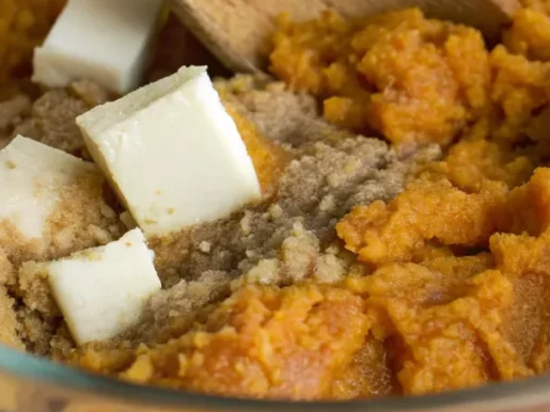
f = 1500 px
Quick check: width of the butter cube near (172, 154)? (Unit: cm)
From the image, the width of the butter cube near (172, 154) is estimated at 2.9 centimeters.
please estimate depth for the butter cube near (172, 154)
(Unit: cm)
The camera is separated from the butter cube near (172, 154) by 29.4 centimeters.
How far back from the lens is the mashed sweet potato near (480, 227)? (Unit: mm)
The mashed sweet potato near (480, 227) is at a depth of 294 millimeters.
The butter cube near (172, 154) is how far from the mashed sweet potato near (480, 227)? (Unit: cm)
From the mashed sweet potato near (480, 227) to the butter cube near (172, 154) it is 6.2 centimeters.
